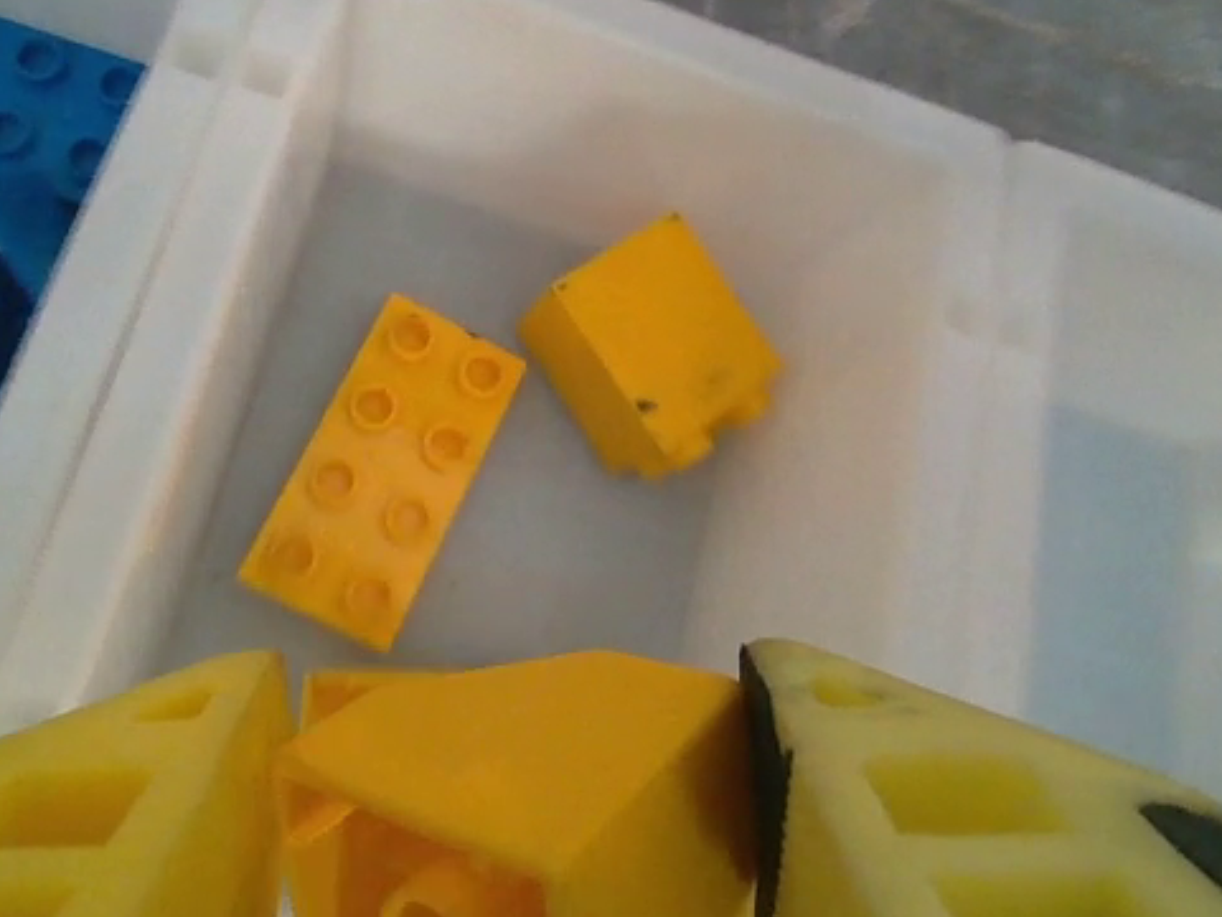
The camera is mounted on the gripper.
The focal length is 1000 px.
Am I right that the yellow-orange lego at x=354, y=532 is wider than 1.5 cm? True or false?
True.
how long the yellow-orange lego at x=354, y=532 is? Answer in cm. Round it.
6 cm.
Could you estimate how far the yellow-orange lego at x=354, y=532 is from the camera? Answer in cm. Round it.
19 cm.
